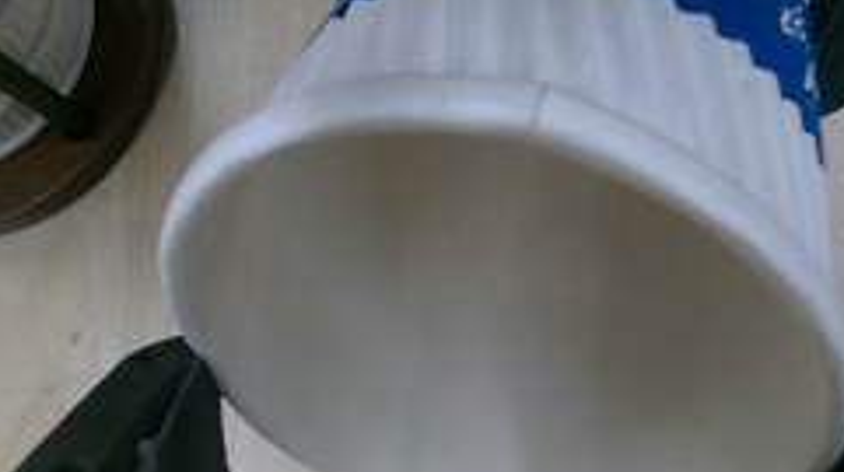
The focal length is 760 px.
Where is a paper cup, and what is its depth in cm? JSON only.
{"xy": [530, 61], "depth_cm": 6.1}
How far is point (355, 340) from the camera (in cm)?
10.5
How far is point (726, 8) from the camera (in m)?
0.073
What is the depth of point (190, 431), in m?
0.086
